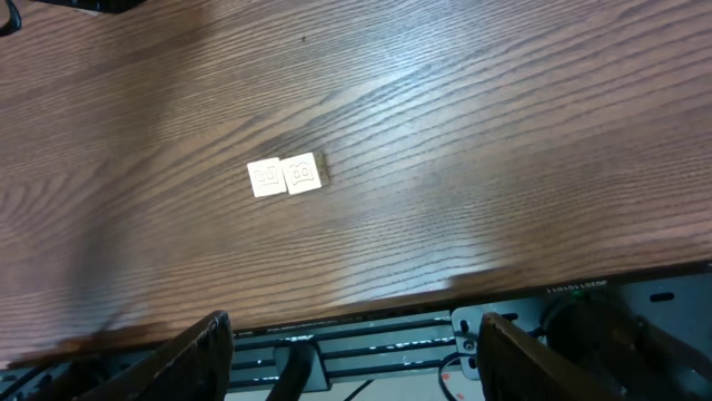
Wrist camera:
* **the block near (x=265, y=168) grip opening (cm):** 3
